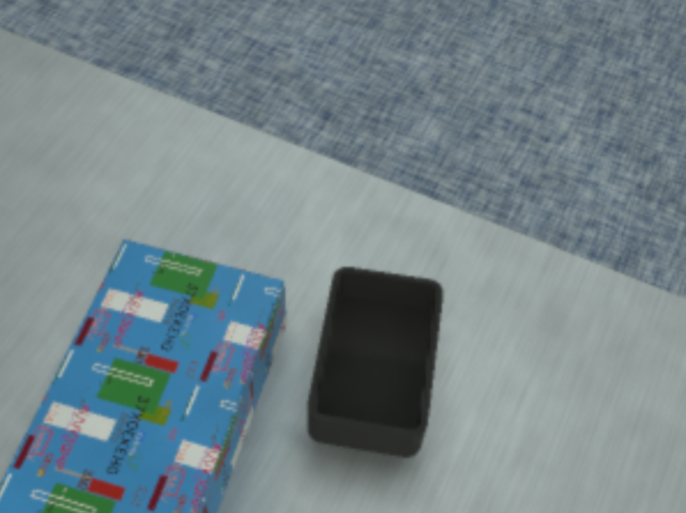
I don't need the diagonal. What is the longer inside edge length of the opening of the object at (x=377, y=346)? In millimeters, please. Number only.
65
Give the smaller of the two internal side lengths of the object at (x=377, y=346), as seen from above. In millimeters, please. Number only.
41
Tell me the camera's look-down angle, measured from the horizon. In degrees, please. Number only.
56
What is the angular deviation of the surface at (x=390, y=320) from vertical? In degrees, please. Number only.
90
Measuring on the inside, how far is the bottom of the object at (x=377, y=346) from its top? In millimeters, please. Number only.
20
